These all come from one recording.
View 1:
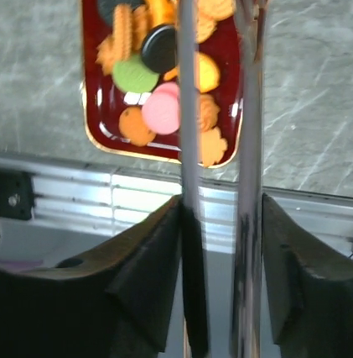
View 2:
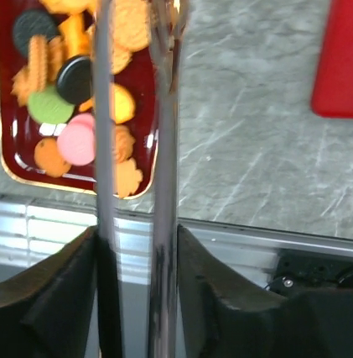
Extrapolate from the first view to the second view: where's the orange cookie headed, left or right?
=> left
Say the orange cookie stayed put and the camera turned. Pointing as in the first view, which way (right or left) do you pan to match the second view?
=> right
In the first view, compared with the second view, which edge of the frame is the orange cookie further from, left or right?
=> left
